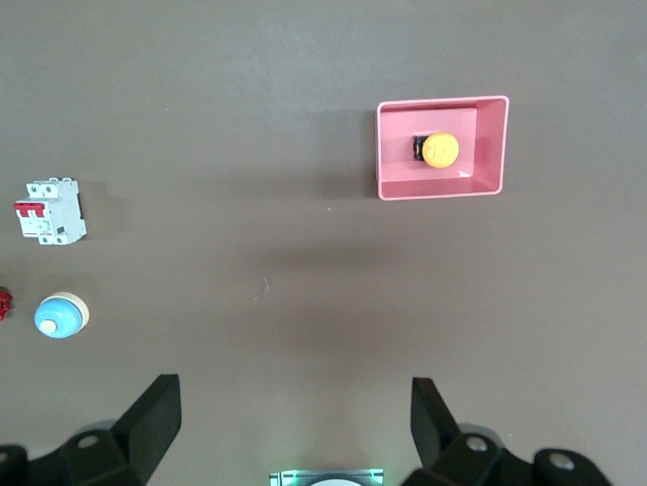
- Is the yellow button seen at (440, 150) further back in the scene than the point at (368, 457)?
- no
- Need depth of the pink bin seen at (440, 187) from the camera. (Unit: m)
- 0.482 m
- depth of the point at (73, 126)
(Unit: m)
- 0.488 m
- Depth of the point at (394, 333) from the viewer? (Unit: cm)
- 58.6 cm
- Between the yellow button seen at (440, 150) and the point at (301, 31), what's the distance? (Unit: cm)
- 21.6 cm
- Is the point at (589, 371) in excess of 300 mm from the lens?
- yes
